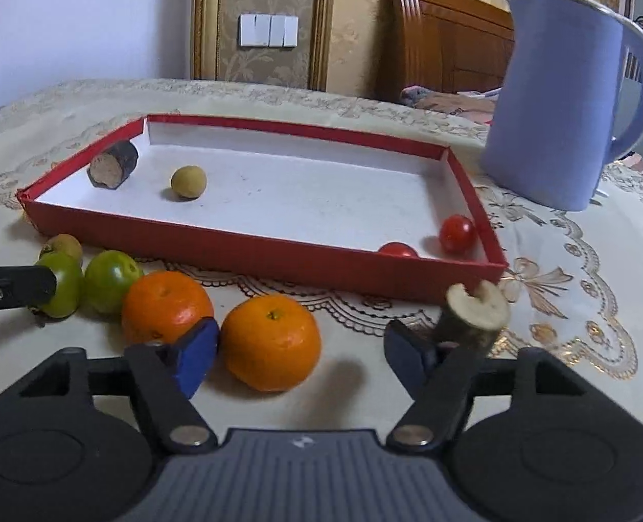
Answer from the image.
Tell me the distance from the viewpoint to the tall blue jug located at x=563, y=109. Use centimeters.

30.8 centimetres

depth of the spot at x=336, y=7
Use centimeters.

99.6 centimetres

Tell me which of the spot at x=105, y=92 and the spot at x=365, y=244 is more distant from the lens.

the spot at x=105, y=92

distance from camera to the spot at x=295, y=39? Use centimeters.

95.6 centimetres

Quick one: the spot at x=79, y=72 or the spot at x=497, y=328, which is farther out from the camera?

the spot at x=79, y=72

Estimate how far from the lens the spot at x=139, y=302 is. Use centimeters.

15.5 centimetres

